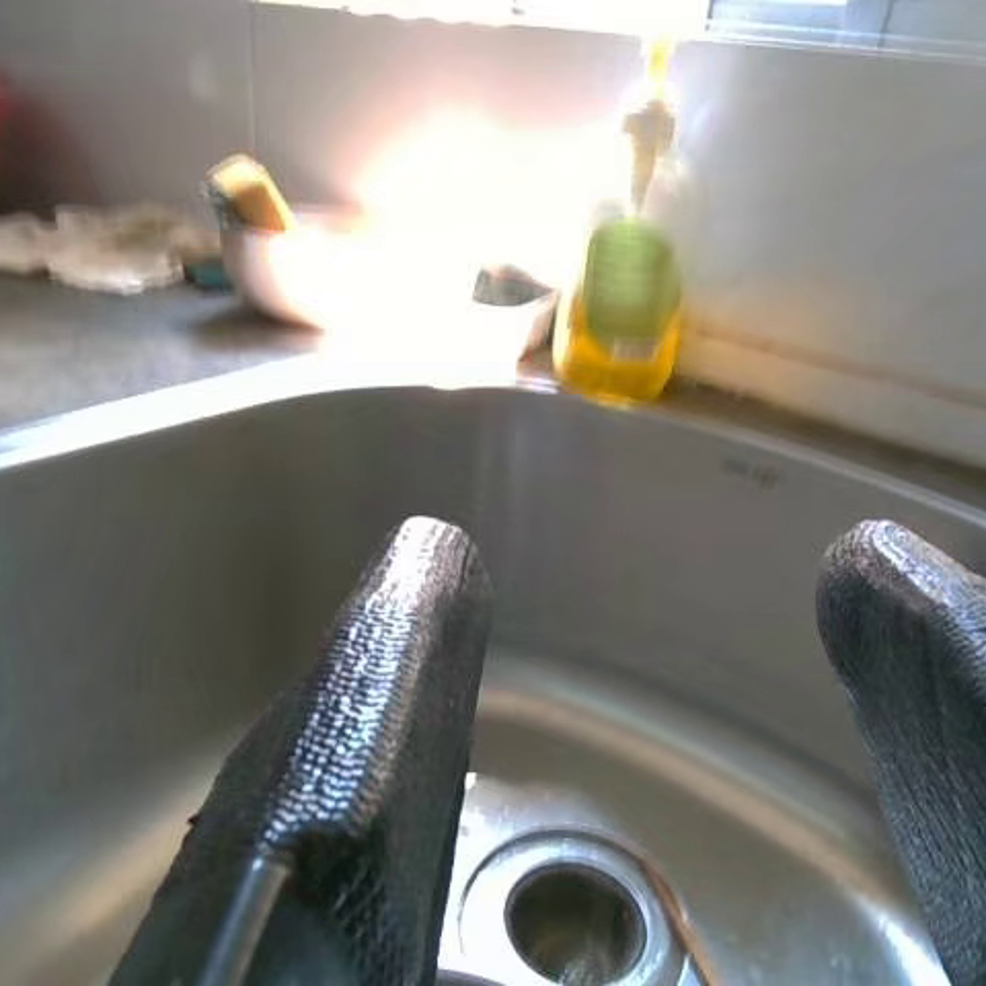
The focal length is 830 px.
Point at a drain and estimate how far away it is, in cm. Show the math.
Position in the image: (574, 919)
Edge pixels: (508, 925), (643, 925)
Span in the image = 643 - 508 = 135 px
Real span ~ 6.6 cm
Distance from the camera = focal length * real span / span in the image = 830 * 6.6 / 135 = 40.6 cm
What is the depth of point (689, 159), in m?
0.464
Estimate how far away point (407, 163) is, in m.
0.565
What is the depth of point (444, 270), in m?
0.549
